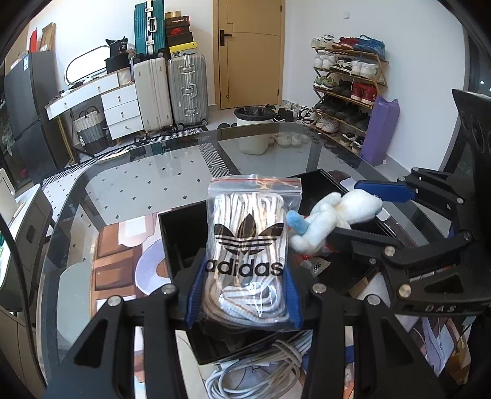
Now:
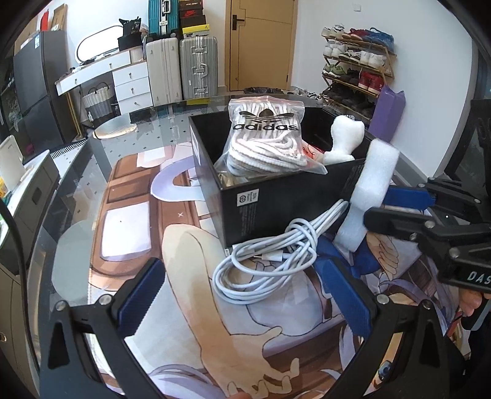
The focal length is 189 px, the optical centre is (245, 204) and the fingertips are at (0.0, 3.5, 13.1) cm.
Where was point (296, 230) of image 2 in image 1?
[280, 350]
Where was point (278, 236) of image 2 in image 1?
[260, 353]
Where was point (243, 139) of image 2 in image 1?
[216, 292]
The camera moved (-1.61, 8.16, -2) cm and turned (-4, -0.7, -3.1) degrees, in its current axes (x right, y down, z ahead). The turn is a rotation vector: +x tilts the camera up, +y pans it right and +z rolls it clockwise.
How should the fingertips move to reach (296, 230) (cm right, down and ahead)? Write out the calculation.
Match in image 1: (280, 350)
Lens distortion: too large to triangulate
Depth ~ 12.8 cm
Right of the camera ~ 3.6 cm
Down from the camera ~ 1.9 cm
Offset = (right, down, depth) - fingertips = (3.6, 1.9, 12.8) - (0.0, 3.5, 13.1) = (3.6, -1.6, -0.3) cm
Is that point where the fingertips would close? maybe
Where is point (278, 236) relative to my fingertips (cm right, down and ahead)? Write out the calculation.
Match in image 1: (260, 353)
Lens distortion: too large to triangulate
Depth ~ 12.8 cm
Right of the camera = (x - centre x) * depth / focal length = (278 - 245) * 12.8 / 189 = 2.2 cm
Down from the camera = (y - centre y) * depth / focal length = (236 - 204) * 12.8 / 189 = 2.2 cm
Offset = (right, down, depth) - fingertips = (2.2, 2.2, 12.8) - (0.0, 3.5, 13.1) = (2.2, -1.3, -0.3) cm
Is that point where the fingertips would close? maybe
